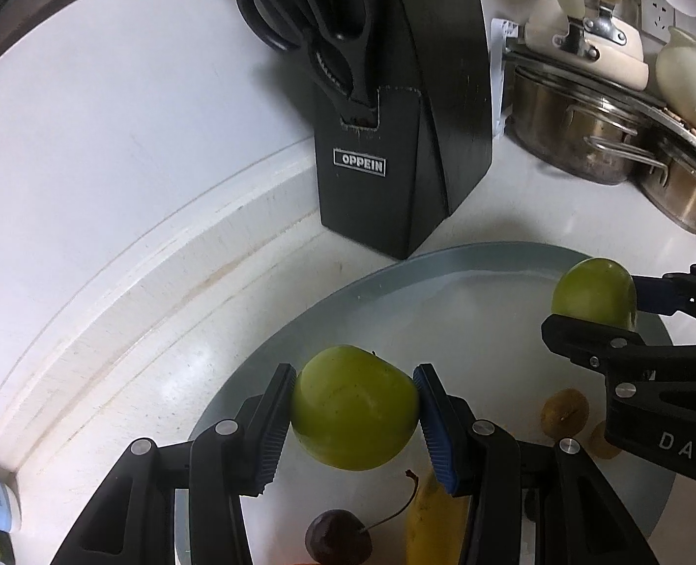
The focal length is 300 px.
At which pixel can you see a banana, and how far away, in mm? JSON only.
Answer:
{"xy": [429, 540], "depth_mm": 77}

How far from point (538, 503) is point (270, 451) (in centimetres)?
7.4

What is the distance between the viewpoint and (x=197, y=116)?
162 millimetres

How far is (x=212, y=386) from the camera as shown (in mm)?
168

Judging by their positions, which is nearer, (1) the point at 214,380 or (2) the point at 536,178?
(1) the point at 214,380

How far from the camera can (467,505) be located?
86mm

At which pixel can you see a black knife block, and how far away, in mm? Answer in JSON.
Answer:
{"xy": [397, 108], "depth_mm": 141}

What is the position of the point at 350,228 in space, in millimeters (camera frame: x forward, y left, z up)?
(224, -2, 40)

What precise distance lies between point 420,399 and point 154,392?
0.585 ft

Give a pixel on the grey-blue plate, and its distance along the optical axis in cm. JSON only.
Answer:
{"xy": [358, 295], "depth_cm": 16.8}

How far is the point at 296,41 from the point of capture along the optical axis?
120 mm

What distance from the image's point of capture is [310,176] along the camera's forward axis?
0.787ft

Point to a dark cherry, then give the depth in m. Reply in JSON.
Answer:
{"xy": [338, 538], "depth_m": 0.087}

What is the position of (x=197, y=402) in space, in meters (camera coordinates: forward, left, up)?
(0.161, 0.095, -0.074)

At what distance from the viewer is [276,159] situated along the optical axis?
8.81 inches

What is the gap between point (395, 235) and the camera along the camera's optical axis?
198 mm

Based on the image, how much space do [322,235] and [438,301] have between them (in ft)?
0.372

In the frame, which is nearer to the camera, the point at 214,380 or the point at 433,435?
the point at 433,435

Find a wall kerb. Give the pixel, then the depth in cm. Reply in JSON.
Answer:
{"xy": [112, 275], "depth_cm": 16.9}

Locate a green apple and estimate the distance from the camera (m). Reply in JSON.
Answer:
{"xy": [356, 405], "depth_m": 0.085}

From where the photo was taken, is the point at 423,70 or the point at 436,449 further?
the point at 423,70

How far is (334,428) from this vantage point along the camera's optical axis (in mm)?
84

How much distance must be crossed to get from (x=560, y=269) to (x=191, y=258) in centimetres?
26.1
